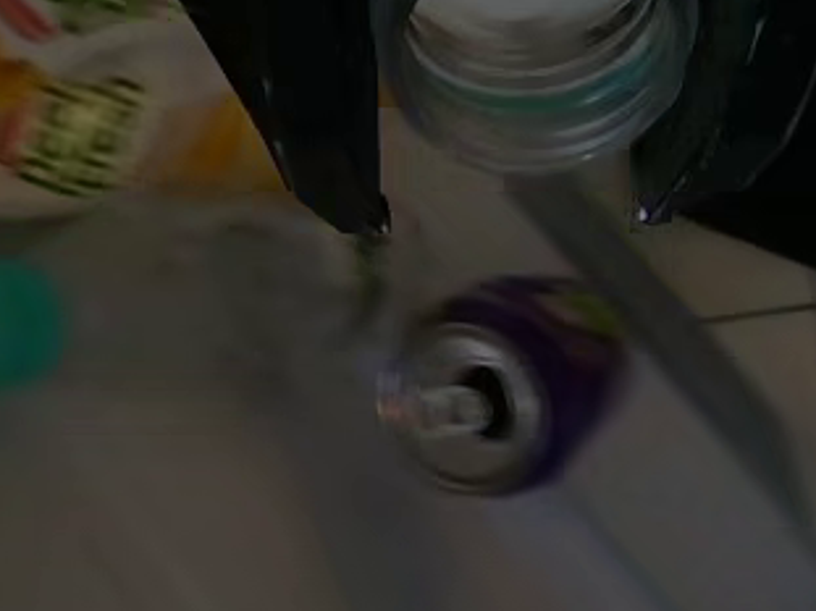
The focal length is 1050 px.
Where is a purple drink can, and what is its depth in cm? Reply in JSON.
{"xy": [499, 384], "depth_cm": 31.6}
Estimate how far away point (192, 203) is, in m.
0.326
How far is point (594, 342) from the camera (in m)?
0.336
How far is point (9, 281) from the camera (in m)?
0.260
